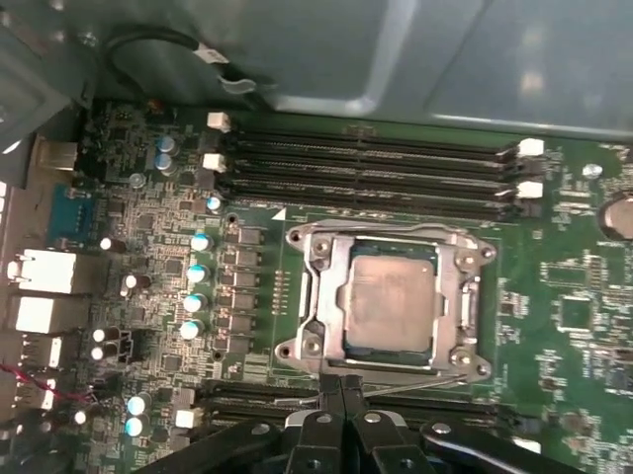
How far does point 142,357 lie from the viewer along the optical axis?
186 millimetres

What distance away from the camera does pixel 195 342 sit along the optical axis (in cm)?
18.7

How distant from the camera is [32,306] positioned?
0.161 m

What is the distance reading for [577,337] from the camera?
0.617 ft

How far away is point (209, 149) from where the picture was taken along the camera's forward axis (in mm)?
186

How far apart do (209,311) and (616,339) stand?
0.197 meters

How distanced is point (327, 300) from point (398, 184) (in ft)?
0.220

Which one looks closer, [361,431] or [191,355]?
[361,431]

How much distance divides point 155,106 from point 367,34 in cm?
10.4

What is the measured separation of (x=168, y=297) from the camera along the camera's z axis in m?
0.189

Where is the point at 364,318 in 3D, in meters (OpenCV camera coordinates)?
(0.023, 0.036, 0.181)

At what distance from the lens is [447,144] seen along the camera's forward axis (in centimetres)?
19.6

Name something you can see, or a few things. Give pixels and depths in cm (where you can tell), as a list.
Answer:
- case wall [396, 50]: 14.5 cm
- thin wire locking lever [425, 383]
- cpu cover [331, 297]: 18.3 cm

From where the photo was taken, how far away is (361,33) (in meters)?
0.142

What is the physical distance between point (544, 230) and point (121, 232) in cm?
20.9

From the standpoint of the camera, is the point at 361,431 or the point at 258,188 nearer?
the point at 361,431

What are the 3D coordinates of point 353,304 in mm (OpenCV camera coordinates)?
(18, 29, 182)

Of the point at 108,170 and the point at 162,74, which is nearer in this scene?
the point at 162,74
